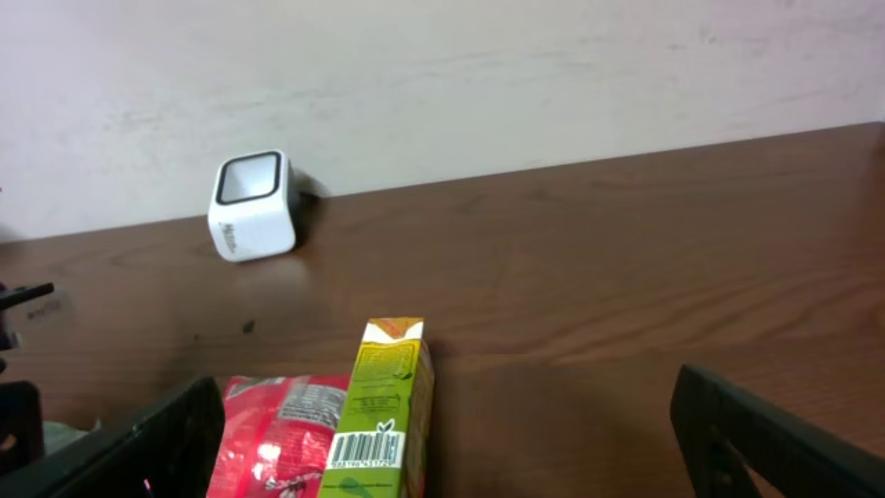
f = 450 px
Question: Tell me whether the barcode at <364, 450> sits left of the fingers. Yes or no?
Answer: yes

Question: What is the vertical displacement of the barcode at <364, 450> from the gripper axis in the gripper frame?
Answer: 4.2 in down

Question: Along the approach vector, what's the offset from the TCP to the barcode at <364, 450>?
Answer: 3.3 in

